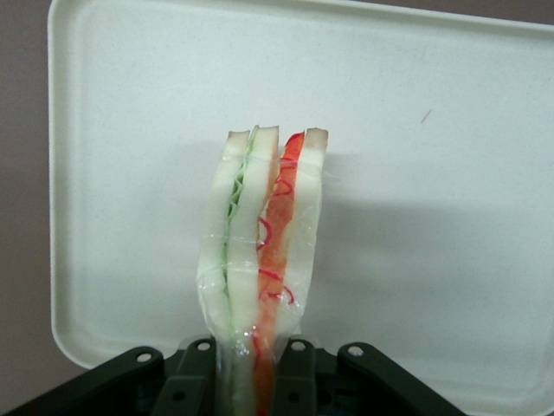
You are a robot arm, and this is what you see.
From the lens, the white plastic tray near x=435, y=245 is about 236 mm away.
